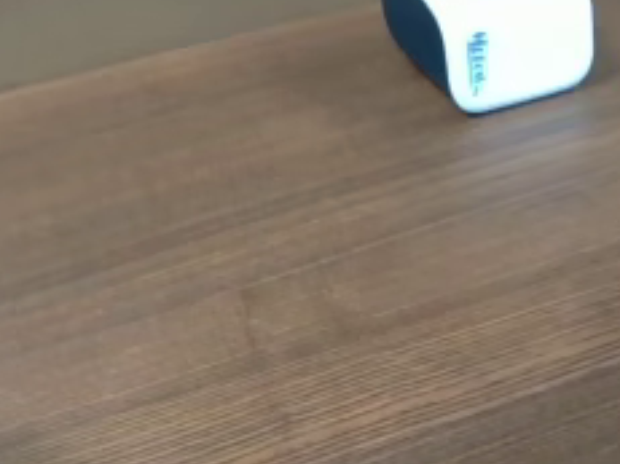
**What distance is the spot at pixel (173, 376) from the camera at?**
roughly 342 mm

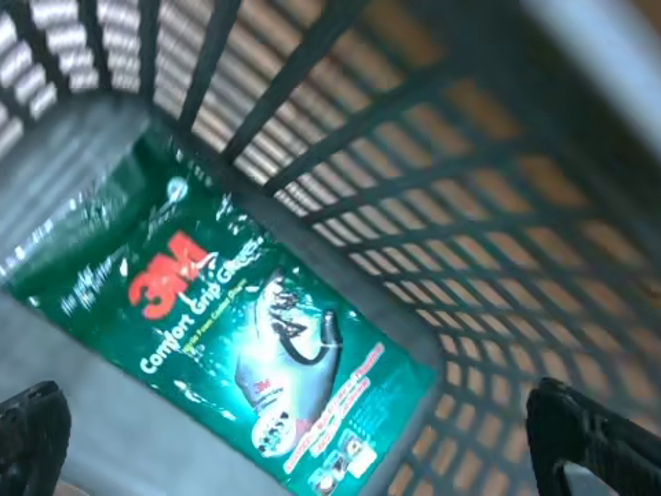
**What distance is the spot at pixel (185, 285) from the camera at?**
roughly 312 mm

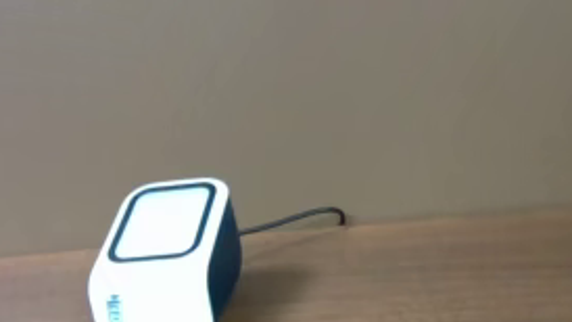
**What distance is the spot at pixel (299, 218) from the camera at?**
roughly 660 mm

